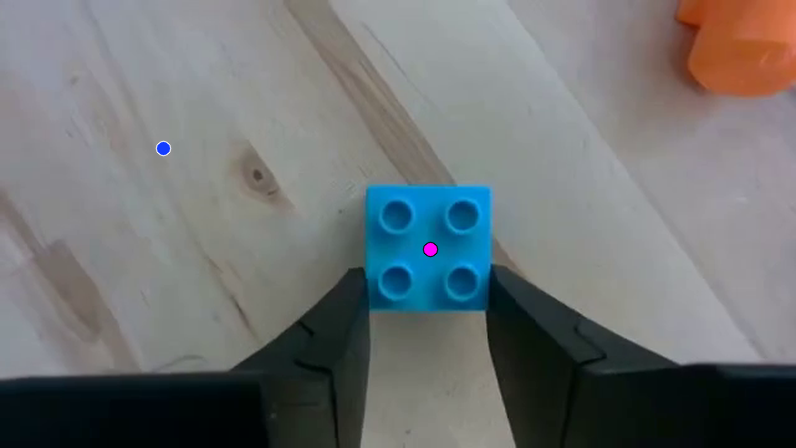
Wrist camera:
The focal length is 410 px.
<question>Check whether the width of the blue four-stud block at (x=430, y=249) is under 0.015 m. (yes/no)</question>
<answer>no</answer>
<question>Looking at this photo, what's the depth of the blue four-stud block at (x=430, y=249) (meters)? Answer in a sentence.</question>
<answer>The camera depth at the blue four-stud block at (x=430, y=249) is 0.100 m.</answer>
